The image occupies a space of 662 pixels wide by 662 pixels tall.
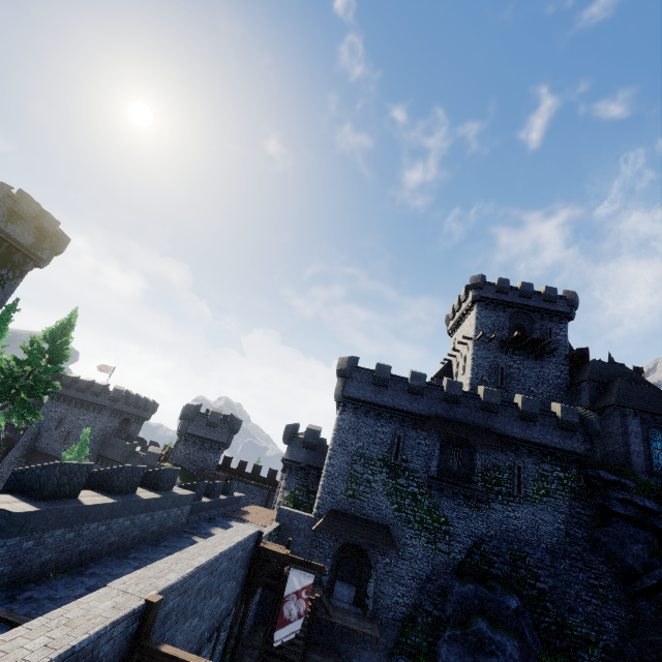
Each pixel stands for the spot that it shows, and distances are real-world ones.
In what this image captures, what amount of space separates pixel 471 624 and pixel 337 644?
28.8ft

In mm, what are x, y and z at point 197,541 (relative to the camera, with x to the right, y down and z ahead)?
(-6039, 9489, 14922)

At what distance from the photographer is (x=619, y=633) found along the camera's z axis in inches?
821

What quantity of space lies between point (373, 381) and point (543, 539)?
53.7ft

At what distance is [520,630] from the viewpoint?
20094 mm

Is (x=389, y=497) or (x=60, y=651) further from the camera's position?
(x=389, y=497)

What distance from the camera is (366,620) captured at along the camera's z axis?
21.5 metres

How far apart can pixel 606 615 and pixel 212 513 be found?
2599cm

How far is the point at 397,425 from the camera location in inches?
1074

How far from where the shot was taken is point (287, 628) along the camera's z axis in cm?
1401

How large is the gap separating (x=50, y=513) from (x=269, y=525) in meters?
17.0

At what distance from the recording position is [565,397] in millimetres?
33188

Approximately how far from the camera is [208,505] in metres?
19.3

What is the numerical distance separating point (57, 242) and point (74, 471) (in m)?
31.1

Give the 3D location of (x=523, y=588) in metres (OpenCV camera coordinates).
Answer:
(12.90, 17.19, 22.14)

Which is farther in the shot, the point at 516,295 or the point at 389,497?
the point at 516,295

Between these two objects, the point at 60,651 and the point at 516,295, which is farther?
the point at 516,295

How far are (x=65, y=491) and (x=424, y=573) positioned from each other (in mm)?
23293

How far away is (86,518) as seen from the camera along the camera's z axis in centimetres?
957

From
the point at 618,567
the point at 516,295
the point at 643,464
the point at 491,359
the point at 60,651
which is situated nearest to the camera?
the point at 60,651

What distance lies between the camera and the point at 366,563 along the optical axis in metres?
24.2

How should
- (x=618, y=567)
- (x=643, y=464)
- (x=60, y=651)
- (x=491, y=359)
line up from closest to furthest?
1. (x=60, y=651)
2. (x=618, y=567)
3. (x=643, y=464)
4. (x=491, y=359)

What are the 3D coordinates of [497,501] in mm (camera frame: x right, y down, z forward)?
(12453, 12763, 24828)
